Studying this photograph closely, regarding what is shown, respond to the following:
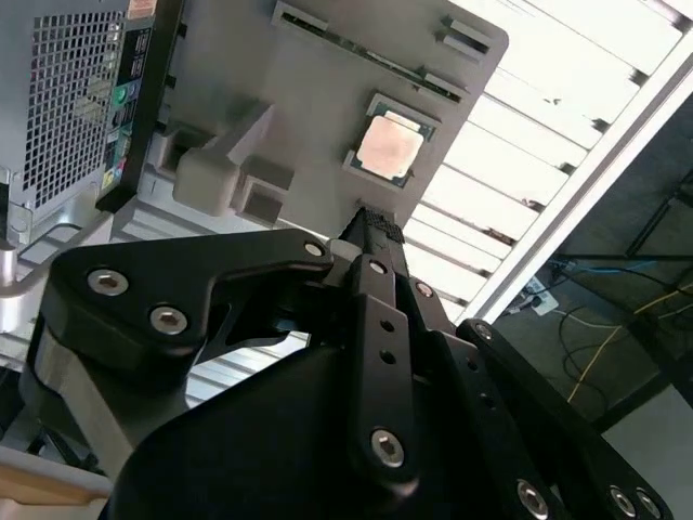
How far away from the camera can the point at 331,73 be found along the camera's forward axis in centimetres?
31.8

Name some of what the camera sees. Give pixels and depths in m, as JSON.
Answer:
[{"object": "cpu", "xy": [389, 146], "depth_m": 0.331}]

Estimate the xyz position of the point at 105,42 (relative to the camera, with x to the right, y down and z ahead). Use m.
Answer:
(-0.141, -0.126, 0.249)

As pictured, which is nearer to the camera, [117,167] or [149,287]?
[149,287]

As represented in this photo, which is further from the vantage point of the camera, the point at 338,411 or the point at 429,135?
the point at 429,135

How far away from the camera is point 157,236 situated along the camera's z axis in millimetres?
408

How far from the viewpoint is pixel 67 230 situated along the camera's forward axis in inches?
12.59

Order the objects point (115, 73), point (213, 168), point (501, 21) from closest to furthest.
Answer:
point (213, 168)
point (115, 73)
point (501, 21)

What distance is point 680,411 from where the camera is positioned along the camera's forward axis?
1.47 m

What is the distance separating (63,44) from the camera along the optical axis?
0.21 m

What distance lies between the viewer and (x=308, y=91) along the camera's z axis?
326 millimetres

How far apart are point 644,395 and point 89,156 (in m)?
1.93

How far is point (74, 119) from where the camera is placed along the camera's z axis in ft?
0.82

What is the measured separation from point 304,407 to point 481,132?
1.043ft

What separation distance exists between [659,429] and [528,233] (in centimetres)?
161.4

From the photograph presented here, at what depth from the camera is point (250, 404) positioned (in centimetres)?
7.0

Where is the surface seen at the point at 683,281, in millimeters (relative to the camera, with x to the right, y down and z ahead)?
(1063, 76, 1330)

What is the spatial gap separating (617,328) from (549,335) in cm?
22.6
